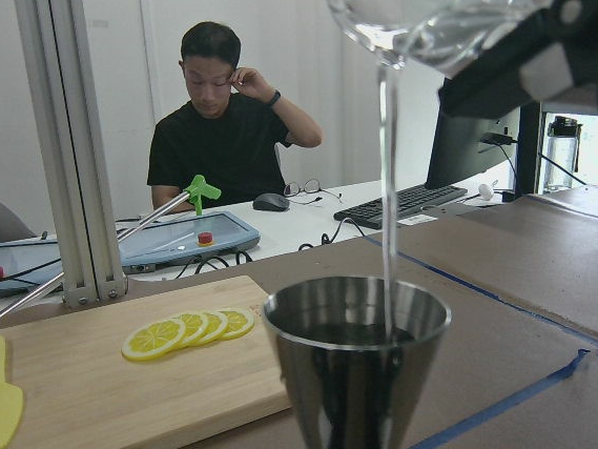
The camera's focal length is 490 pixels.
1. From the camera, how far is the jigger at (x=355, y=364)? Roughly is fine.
Estimated at 11 centimetres.
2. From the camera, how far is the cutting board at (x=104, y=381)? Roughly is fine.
Estimated at 41 centimetres.
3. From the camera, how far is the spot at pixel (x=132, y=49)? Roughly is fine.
Estimated at 232 centimetres.
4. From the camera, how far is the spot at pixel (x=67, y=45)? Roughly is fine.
Estimated at 50 centimetres.
